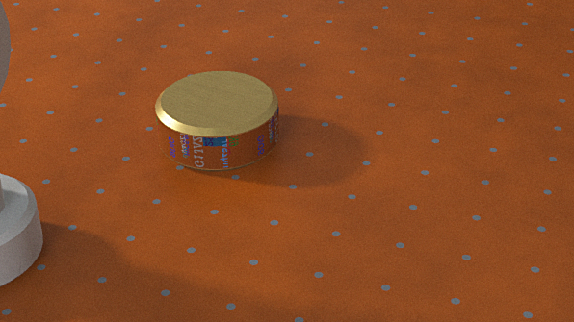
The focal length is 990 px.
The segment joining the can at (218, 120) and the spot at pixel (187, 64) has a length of 0.150 metres.
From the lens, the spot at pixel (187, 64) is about 0.796 metres away.
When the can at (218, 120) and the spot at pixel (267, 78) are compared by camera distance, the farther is the spot at pixel (267, 78).
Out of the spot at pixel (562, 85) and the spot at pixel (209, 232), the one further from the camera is the spot at pixel (562, 85).
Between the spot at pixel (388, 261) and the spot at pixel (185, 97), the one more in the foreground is the spot at pixel (388, 261).
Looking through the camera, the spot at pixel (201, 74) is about 0.711 metres away.
